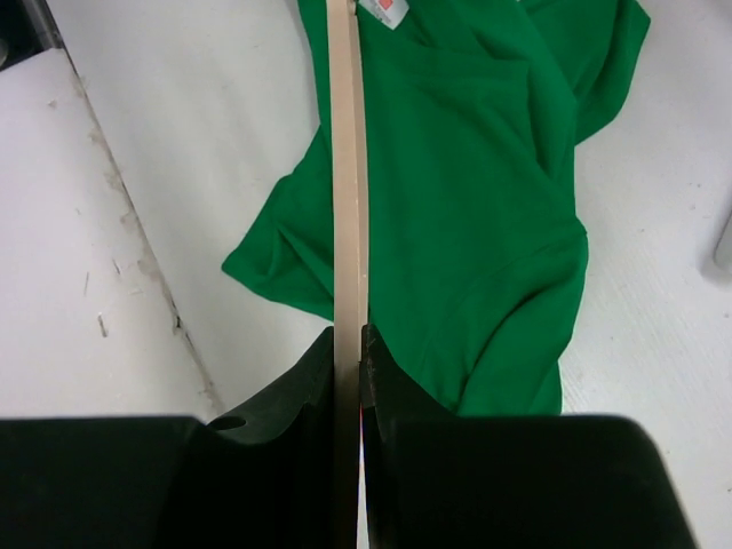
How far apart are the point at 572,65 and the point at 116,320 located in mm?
393

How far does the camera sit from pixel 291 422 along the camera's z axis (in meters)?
0.071

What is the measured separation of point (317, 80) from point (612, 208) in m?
0.253

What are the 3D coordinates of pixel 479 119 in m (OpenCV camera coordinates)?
(0.077, -0.109, 0.311)

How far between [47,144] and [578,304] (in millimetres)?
433

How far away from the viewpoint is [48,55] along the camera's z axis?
1.239ft

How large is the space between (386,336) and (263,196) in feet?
0.499

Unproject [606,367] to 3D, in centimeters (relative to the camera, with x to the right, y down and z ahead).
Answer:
(17.7, 6.7, 33.3)

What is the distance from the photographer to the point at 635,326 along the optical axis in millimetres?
337

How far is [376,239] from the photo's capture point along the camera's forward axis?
0.310 m

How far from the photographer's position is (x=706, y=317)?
1.103 ft

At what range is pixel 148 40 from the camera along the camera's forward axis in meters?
0.381

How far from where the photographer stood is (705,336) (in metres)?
0.334

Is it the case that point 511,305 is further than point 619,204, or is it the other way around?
point 619,204

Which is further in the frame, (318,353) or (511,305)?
(511,305)

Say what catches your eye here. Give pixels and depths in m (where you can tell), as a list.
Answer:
- hanger bar [347,172]
- t-shirt [469,182]: 0.311 m

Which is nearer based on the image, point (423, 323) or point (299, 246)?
point (423, 323)

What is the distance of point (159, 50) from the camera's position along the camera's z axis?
0.379m
